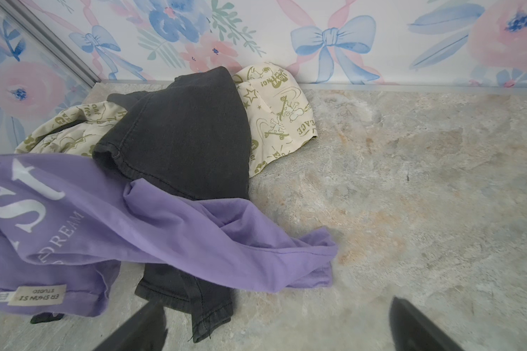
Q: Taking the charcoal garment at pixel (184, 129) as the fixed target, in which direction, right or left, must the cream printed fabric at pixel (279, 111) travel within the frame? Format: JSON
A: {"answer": "left"}
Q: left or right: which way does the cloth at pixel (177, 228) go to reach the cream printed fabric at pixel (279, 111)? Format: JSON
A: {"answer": "right"}
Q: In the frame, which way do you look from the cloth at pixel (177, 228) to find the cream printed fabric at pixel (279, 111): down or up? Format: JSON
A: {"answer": "up"}
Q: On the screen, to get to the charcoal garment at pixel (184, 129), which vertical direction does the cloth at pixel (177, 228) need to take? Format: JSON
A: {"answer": "up"}
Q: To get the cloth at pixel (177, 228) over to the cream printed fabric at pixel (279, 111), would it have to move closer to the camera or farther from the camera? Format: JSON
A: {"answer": "farther"}
